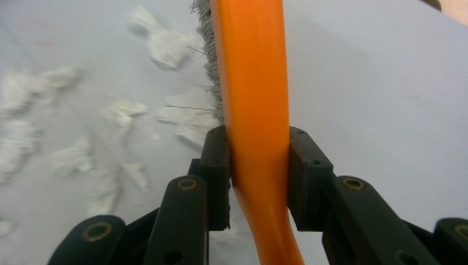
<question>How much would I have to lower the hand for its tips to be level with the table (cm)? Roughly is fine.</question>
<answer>roughly 8cm</answer>
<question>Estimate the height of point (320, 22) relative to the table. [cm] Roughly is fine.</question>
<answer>roughly 0cm</answer>
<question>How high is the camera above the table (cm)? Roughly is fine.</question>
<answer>roughly 19cm</answer>
